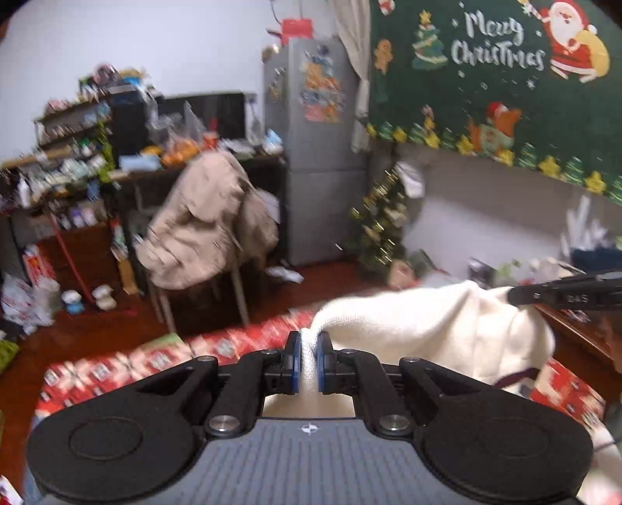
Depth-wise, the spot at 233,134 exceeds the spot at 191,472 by 5.7 feet.
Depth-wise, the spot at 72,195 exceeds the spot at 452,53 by 1.4 feet.
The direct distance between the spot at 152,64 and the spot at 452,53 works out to 5.7 feet.
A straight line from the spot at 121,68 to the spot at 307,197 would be 5.1 feet long.
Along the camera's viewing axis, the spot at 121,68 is 4.0 feet out.
